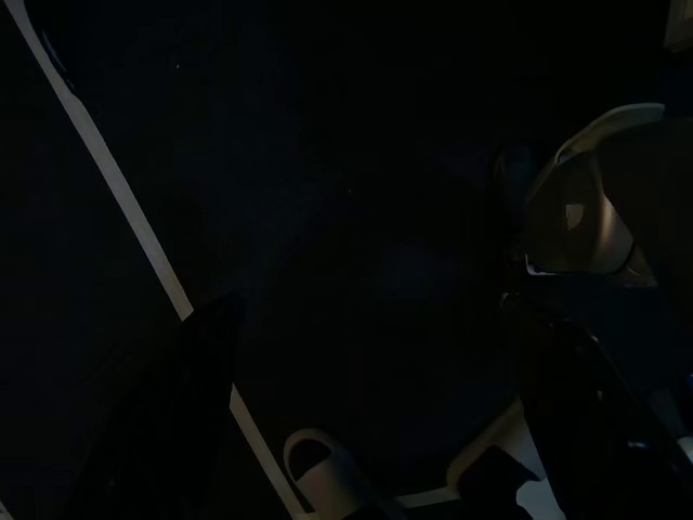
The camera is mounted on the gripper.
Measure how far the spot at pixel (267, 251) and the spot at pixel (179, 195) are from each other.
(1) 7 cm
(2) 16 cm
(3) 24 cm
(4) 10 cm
2
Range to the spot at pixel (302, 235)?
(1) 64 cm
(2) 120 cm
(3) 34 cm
1
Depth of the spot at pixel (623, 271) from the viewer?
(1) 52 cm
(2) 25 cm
2
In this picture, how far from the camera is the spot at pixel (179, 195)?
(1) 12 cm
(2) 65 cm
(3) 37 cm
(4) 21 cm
2
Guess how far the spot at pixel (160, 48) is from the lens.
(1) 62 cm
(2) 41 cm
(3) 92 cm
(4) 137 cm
1
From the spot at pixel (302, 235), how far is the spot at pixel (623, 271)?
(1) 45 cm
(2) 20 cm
1
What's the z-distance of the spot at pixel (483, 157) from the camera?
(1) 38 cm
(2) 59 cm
2
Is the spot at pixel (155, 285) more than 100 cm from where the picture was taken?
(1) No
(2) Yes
1
